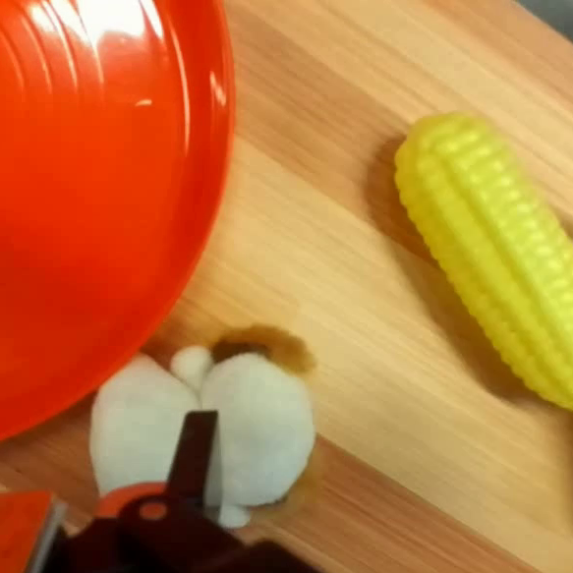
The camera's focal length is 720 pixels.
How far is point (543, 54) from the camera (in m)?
0.228
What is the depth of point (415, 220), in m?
0.208
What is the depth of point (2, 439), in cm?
21.9
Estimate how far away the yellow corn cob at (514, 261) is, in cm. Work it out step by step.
Actual size ≈ 3.3 cm
Edge pixels: (460, 296), (563, 231)
Apparent size = sqrt((563 - 460)^2 + (296 - 231)^2) = 122 px
Distance = focal length * actual size / apparent size = 720 * 3.3 / 122 = 19.5 cm
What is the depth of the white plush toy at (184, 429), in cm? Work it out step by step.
Actual size ≈ 6.0 cm
Edge pixels: (90, 433), (312, 424)
Apparent size = sqrt((312 - 90)^2 + (433 - 424)^2) = 222 px
Distance = focal length * actual size / apparent size = 720 * 6.0 / 222 = 19.5 cm
